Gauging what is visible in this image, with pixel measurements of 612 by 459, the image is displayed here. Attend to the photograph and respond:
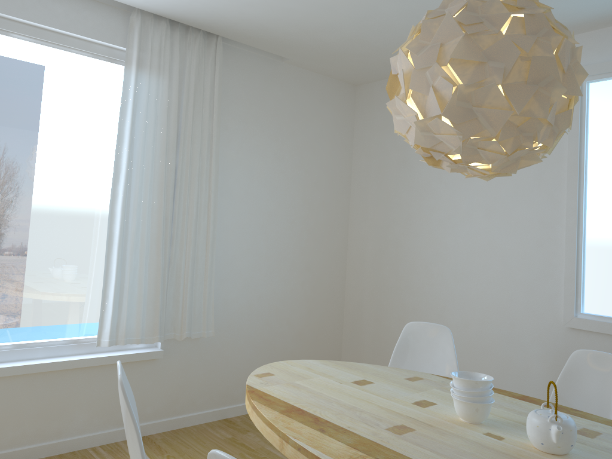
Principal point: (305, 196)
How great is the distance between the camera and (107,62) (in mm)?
3375

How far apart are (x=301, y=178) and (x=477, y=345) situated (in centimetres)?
182

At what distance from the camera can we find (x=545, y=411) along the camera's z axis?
5.59 ft

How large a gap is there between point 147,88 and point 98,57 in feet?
1.17

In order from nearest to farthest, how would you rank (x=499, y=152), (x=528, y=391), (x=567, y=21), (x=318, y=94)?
(x=499, y=152) < (x=567, y=21) < (x=528, y=391) < (x=318, y=94)

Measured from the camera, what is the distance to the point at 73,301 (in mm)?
3223

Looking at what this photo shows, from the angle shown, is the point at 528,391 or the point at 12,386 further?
the point at 528,391

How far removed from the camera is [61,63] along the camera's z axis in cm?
320

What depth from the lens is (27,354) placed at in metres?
3.02

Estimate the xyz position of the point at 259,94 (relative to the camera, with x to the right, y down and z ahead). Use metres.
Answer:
(-0.36, -0.78, 4.04)

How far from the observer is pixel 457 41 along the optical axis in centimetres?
159

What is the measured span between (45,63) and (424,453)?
2905mm

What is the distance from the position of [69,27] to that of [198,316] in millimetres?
1986

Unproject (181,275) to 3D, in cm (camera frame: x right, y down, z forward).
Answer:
(-82, 52, 350)

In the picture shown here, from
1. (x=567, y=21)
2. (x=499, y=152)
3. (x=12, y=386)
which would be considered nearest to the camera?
(x=499, y=152)

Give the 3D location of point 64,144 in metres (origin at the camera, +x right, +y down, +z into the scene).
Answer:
(-1.46, -0.31, 3.20)

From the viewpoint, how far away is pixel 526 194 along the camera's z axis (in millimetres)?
3464

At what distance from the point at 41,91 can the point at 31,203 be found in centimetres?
66

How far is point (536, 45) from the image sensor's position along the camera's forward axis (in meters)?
1.56

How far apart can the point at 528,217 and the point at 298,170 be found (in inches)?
69.3

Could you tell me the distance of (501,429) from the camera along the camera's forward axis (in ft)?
6.02

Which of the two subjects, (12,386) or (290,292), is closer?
(12,386)

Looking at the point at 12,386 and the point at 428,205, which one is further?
the point at 428,205
